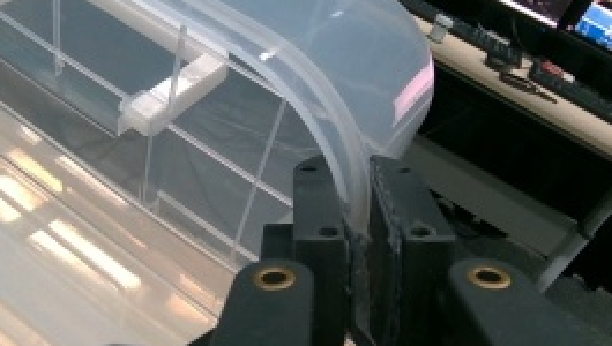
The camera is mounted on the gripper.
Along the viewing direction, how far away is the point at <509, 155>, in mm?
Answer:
The depth is 1846 millimeters.
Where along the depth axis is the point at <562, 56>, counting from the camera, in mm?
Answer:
1406 millimeters or so.
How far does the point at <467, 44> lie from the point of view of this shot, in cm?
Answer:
That's 125.7 centimeters.
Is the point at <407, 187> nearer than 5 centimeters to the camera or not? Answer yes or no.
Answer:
No.
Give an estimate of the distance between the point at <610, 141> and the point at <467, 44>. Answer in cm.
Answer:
~41.5 centimeters
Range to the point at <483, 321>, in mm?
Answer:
62 millimeters.
